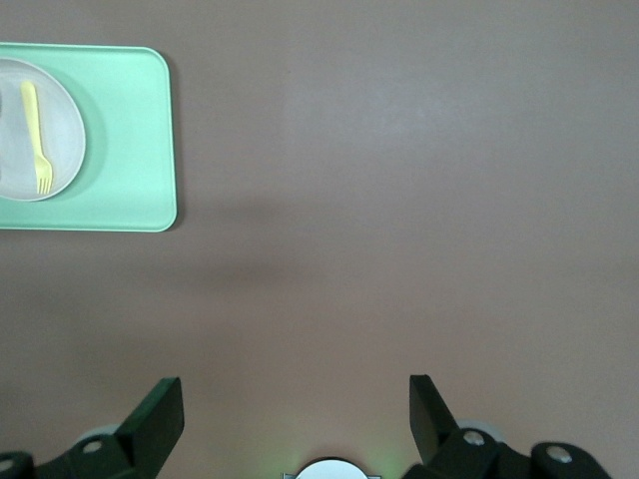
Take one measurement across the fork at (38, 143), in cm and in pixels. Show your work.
Real size ≈ 16.1 cm
Opposite edges: (28, 81), (46, 193)
Size in pixels = sqrt((46 - 28)^2 + (193 - 81)^2) = 113 px
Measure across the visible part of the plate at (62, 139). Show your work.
Real size ≈ 18.6 cm
Opposite edges: (42, 70), (42, 199)
Size in pixels = 199 - 70 = 129 px
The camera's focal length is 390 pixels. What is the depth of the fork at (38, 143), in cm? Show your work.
Distance from the camera = focal length * real size / size in pixels = 390 * 16.1 / 113 = 55.6 cm
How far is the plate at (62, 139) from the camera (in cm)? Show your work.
Distance from the camera = focal length * real size / size in pixels = 390 * 18.6 / 129 = 56.2 cm
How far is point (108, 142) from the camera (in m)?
0.57
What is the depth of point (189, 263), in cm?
61.7
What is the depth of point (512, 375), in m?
0.66
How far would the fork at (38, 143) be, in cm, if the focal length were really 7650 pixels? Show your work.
Distance from the camera = focal length * real size / size in pixels = 7650 * 16.1 / 113 = 1090.0 cm
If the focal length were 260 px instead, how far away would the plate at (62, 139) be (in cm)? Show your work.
Distance from the camera = focal length * real size / size in pixels = 260 * 18.6 / 129 = 37.5 cm
